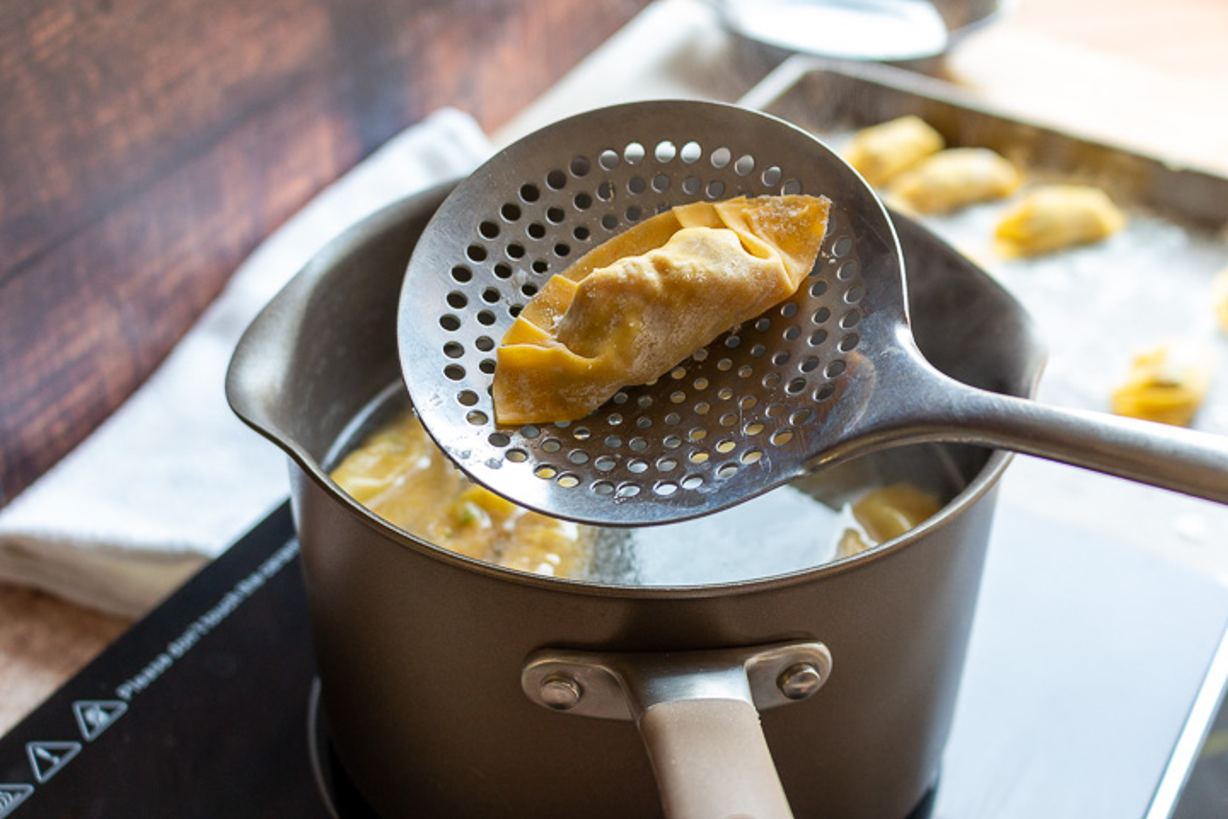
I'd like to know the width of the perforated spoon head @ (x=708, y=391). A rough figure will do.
I'd put it at 12 centimetres.
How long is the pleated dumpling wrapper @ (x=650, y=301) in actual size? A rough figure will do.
Best guess, 9 centimetres.
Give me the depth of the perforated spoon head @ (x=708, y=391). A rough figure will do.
43 centimetres or so.
